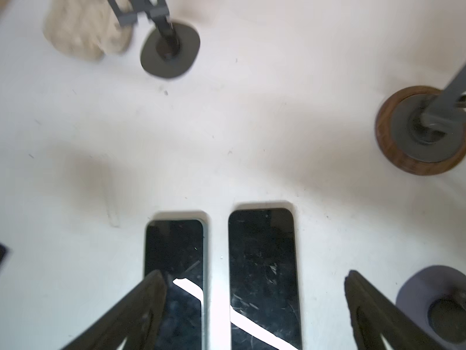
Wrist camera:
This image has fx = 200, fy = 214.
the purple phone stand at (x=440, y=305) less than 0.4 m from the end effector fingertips yes
